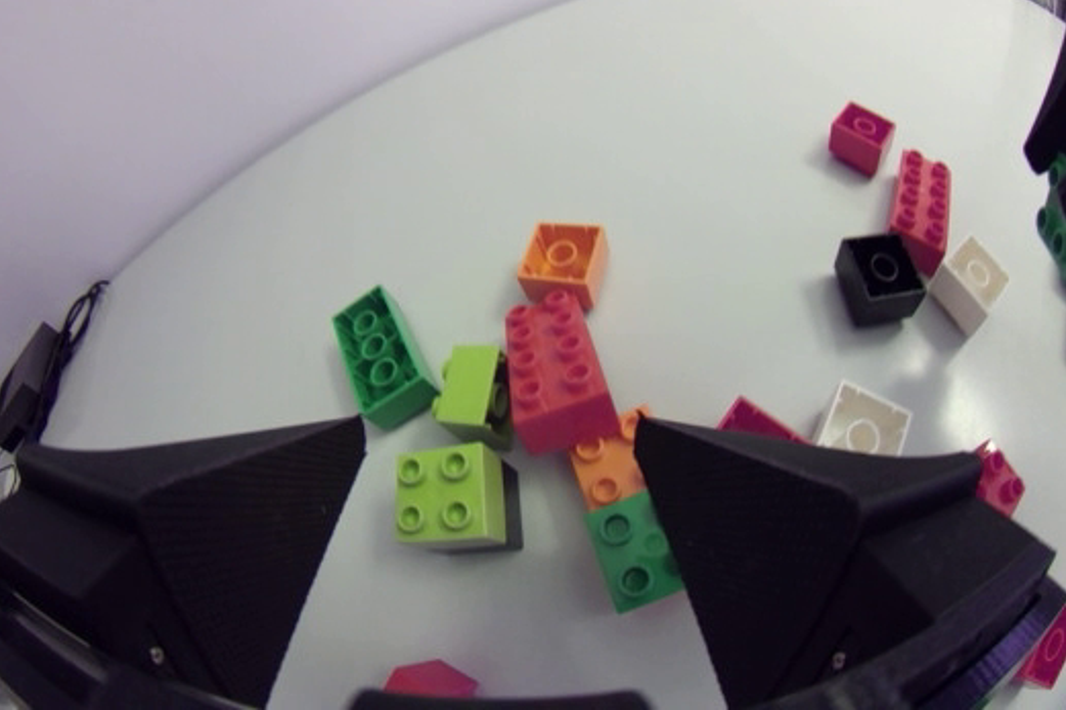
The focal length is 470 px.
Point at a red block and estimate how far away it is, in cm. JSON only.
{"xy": [565, 414], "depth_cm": 14.1}
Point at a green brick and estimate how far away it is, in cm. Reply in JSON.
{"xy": [387, 371], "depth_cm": 20.3}
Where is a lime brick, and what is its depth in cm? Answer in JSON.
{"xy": [469, 406], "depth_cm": 16.2}
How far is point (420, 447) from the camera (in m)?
0.19
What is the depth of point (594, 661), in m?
0.12
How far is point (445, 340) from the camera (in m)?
0.22
